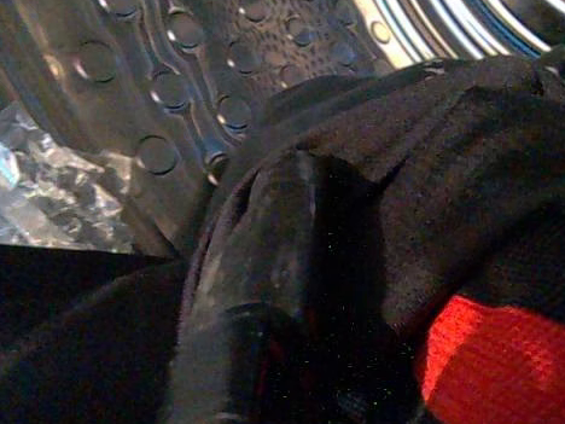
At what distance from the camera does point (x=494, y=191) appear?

0.070 meters

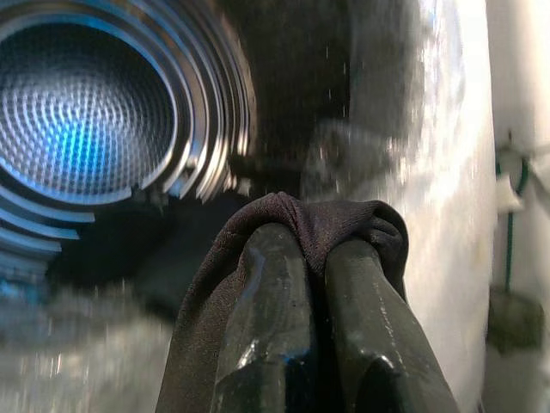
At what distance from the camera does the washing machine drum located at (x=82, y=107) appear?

0.603 meters

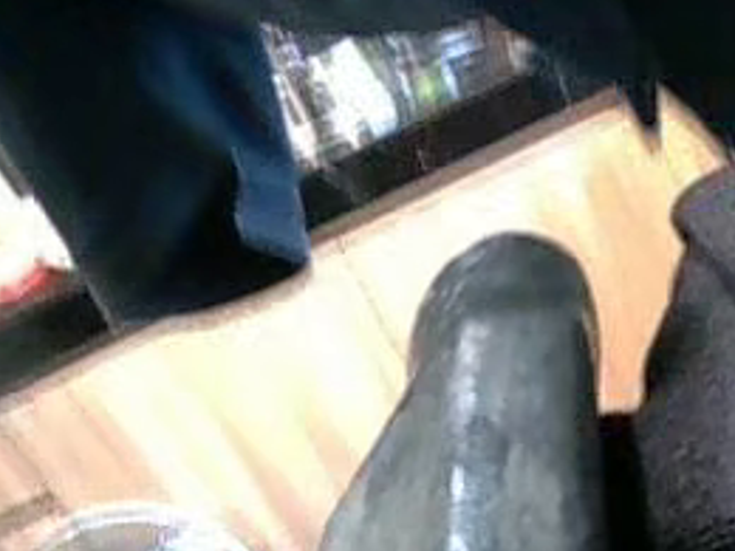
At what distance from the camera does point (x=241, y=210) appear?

0.546 meters

